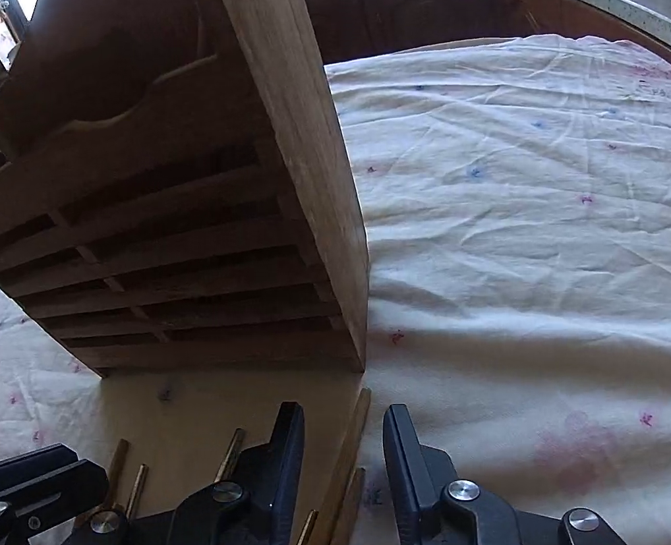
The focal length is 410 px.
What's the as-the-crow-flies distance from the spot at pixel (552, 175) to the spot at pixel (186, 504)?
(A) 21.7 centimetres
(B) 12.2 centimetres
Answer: (A) 21.7 centimetres
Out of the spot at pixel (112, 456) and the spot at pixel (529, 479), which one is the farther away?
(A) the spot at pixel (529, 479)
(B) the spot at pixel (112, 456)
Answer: (B) the spot at pixel (112, 456)
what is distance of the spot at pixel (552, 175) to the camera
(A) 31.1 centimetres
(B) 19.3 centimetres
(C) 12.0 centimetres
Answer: (B) 19.3 centimetres
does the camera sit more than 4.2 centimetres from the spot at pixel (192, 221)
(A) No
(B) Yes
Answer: (B) Yes
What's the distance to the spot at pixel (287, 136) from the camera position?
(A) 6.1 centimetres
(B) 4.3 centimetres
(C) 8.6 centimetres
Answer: (C) 8.6 centimetres
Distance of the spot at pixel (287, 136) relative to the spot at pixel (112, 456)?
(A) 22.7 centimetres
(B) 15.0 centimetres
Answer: (B) 15.0 centimetres
